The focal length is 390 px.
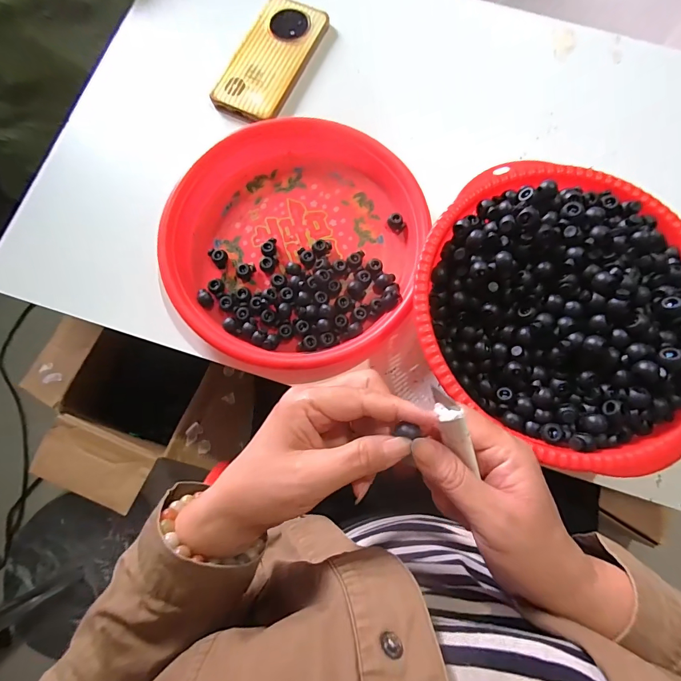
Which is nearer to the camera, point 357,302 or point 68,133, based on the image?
point 357,302

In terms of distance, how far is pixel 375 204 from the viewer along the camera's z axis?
40.3cm

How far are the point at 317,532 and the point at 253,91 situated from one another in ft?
1.478

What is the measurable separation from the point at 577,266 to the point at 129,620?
1.227 ft

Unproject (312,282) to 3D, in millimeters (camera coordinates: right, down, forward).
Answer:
(-27, -56, 371)

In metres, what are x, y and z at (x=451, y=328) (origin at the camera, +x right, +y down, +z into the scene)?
(0.093, -0.010, 0.325)

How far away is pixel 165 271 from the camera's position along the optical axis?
35.7 centimetres

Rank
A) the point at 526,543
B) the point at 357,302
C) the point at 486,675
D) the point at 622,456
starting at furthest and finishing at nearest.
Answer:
the point at 357,302 > the point at 622,456 > the point at 526,543 > the point at 486,675

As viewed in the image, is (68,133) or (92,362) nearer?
(68,133)

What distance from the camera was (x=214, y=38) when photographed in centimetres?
49.2

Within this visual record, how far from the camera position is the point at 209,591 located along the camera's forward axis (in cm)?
22.9

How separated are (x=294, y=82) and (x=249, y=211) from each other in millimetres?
166

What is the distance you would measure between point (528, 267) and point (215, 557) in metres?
0.304

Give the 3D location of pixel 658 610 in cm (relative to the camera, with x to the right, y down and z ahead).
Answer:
(17.2, 14.6, 20.8)

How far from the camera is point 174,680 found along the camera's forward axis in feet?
0.558

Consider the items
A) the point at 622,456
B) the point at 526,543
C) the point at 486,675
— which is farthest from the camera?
the point at 622,456

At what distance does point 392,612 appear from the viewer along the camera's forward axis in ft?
0.566

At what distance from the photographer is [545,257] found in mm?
300

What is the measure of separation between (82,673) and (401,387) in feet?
0.953

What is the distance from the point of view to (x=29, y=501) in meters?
0.808

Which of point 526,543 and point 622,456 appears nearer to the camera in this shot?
point 526,543

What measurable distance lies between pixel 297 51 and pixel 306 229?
0.216 metres

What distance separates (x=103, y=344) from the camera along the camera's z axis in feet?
2.005
